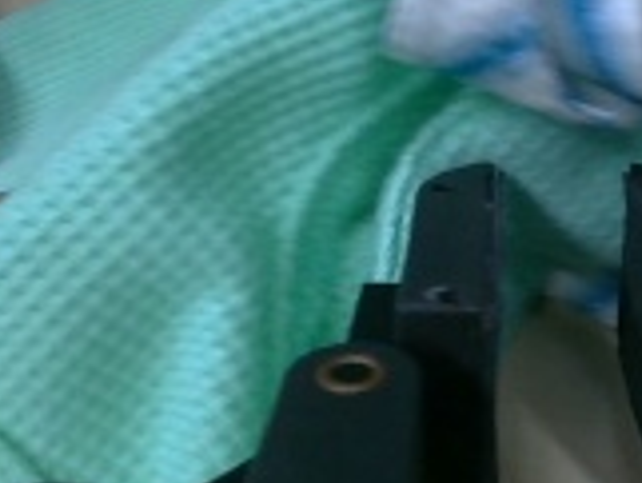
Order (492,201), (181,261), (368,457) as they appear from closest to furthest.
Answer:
(368,457) → (492,201) → (181,261)

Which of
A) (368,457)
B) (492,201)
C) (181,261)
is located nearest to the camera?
(368,457)

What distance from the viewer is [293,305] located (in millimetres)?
112

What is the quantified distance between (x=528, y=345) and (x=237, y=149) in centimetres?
4.4

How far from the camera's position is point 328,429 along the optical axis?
64 millimetres

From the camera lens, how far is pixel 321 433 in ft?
0.21

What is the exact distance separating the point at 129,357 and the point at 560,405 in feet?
0.18

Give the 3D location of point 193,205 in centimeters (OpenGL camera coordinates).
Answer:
(-1.5, 0.5, -11.1)

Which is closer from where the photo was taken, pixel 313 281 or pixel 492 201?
pixel 492 201

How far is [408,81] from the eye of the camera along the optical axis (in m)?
0.11

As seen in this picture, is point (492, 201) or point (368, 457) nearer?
point (368, 457)

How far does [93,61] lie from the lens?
171mm

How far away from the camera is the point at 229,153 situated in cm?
11.2

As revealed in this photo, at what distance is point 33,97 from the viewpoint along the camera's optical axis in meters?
0.17

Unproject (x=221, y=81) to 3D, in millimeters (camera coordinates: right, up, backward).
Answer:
(-12, 20, -110)

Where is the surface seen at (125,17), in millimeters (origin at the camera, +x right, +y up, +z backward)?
(-37, 43, -173)

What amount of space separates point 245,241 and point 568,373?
0.154 ft

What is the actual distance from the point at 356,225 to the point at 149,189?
2.6 cm

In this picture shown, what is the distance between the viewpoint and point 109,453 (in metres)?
0.11

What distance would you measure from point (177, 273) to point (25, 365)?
0.02 m

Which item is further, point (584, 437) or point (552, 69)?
point (584, 437)

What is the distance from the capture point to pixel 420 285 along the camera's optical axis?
0.08 m
